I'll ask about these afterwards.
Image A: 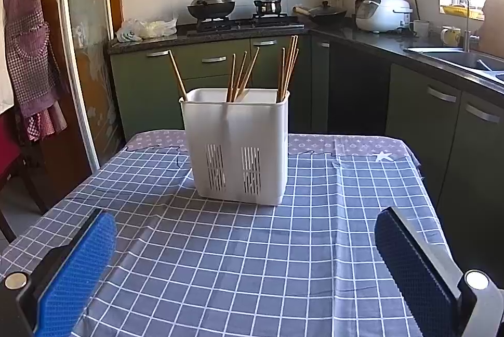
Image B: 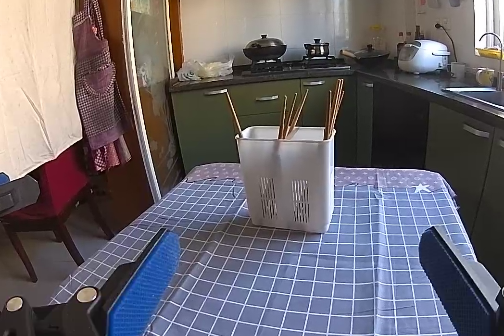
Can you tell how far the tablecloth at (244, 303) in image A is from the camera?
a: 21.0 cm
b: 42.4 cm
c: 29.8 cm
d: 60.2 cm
c
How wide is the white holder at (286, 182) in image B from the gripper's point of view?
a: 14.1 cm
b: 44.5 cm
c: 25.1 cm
a
